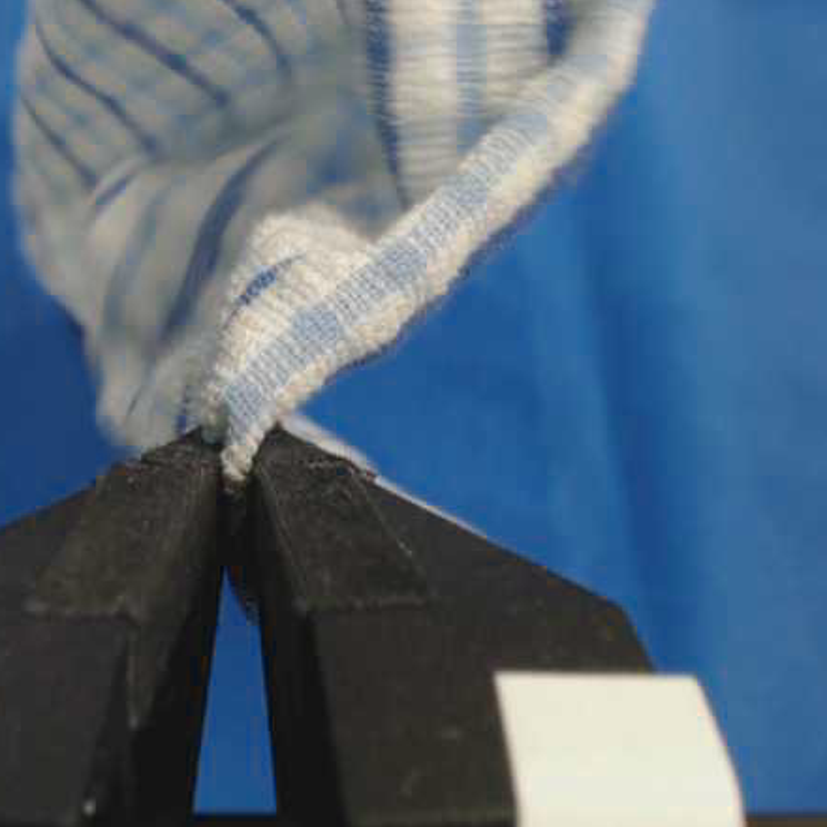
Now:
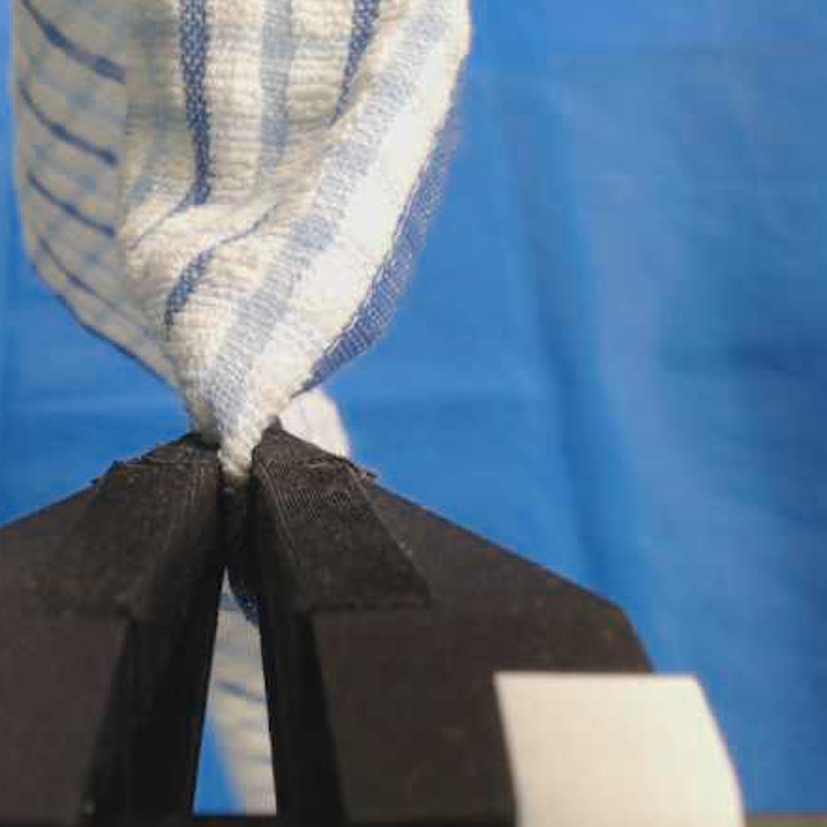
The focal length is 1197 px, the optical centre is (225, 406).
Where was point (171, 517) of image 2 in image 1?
on the gripper
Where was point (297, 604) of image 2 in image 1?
on the gripper
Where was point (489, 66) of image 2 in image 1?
out of view
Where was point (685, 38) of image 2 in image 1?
out of view
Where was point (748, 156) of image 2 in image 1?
out of view
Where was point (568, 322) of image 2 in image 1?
out of view
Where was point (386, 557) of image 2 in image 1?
on the gripper
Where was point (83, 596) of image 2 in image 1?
on the gripper
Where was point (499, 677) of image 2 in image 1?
on the gripper
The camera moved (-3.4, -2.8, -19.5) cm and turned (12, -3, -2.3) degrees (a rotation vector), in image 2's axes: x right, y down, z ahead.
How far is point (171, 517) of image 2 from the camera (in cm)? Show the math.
Match in image 1: it moves with the camera, so can't triangulate
Depth ≈ 11.5 cm
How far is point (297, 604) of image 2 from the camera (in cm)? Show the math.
Match in image 1: it moves with the camera, so can't triangulate
Depth ≈ 9.9 cm
